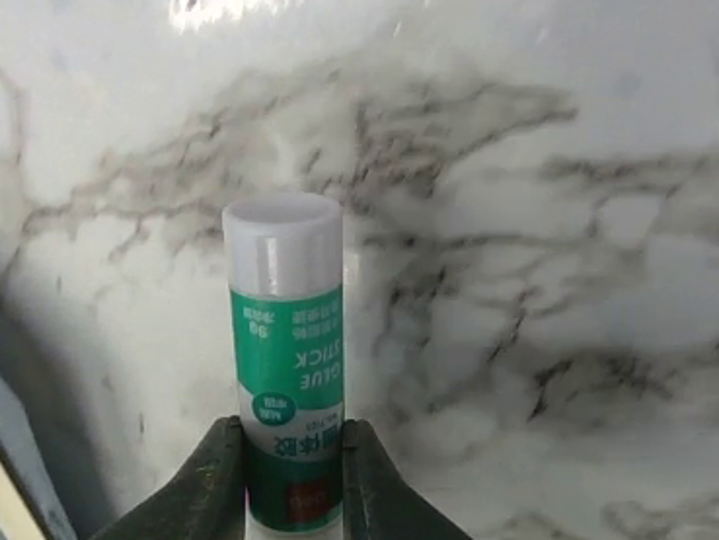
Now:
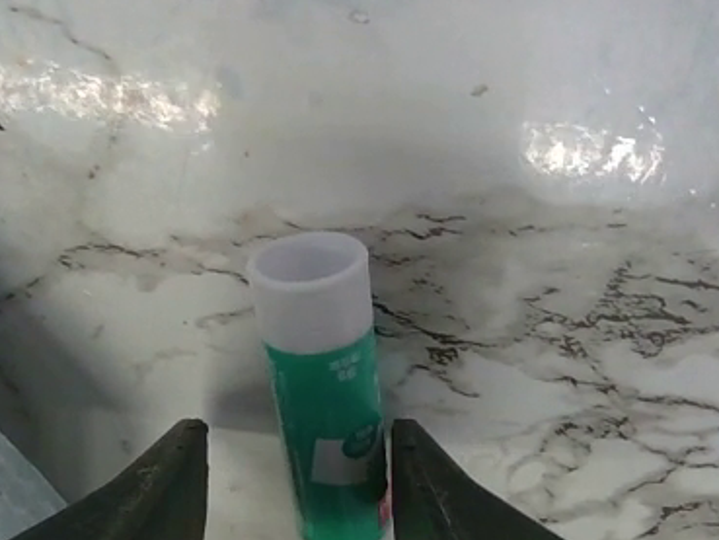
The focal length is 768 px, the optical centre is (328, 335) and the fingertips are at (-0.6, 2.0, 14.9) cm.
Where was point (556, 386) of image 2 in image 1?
[366, 252]
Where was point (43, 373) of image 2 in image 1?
[43, 326]
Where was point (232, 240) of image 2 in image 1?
[104, 182]
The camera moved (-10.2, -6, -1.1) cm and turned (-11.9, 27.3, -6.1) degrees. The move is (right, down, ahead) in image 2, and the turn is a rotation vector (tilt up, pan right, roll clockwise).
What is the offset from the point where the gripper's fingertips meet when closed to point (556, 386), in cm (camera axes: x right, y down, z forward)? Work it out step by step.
Same point in image 1: (366, 252)
Lens distortion: small
Without the rotation = (366, 252) rotated by (11.9, -27.3, 6.1) degrees = (-10, 49)
Parallax in x = -10 - 556 = -566 px
Pixels from centre = -10 - 328 = -338 px
Depth = (focal length * move right - pixels from centre * move ahead) / parallax = (768 * (-10.2) - (-338) * (-1.1)) / (-566) = (-7833.6 - 371.8) / (-566) = -8205.4 / (-566) = 14.5 cm
Right of the camera = (x - centre x) * depth / focal length = (556 - 328) * 14.5 / 768 = 4.3 cm
Down from the camera = (y - centre y) * depth / focal length = (386 - 335) * 14.5 / 768 = 1.0 cm
Offset = (right, down, depth) - fingertips = (4.3, 1.0, 14.5) - (-0.6, 2.0, 14.9) = (4.9, -1.0, -0.4) cm
Would closing now pinch that exact spot? maybe
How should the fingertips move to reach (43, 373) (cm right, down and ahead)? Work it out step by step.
Same point in image 1: (43, 326)
Lens distortion: small
Without the rotation = (43, 326) rotated by (11.9, -27.3, 6.1) degrees = (-525, 54)
Parallax in x = -525 - 43 = -568 px
Pixels from centre = -525 - 328 = -853 px
Depth = (focal length * move right - pixels from centre * move ahead) / parallax = (768 * (-10.2) - (-853) * (-1.1)) / (-568) = (-7833.6 - 938.3) / (-568) = -8771.9 / (-568) = 15.4 cm
Right of the camera = (x - centre x) * depth / focal length = (43 - 328) * 15.4 / 768 = -5.7 cm
Down from the camera = (y - centre y) * depth / focal length = (373 - 335) * 15.4 / 768 = 0.8 cm
Offset = (right, down, depth) - fingertips = (-5.7, 0.8, 15.4) - (-0.6, 2.0, 14.9) = (-5.1, -1.2, 0.5) cm
Would closing now pinch that exact spot? no
